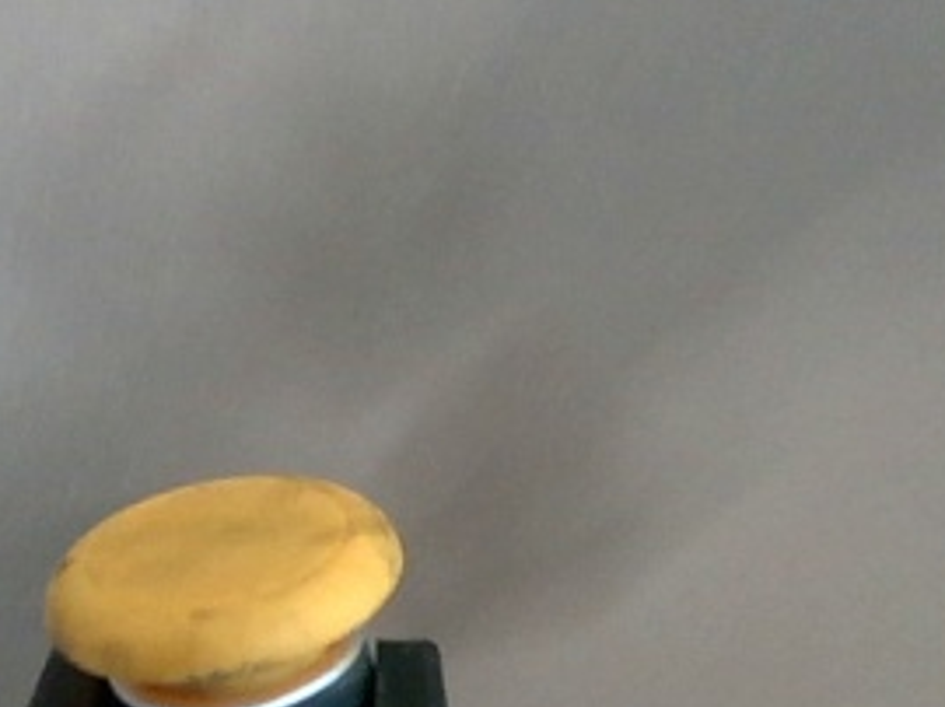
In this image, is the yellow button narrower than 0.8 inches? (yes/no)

No

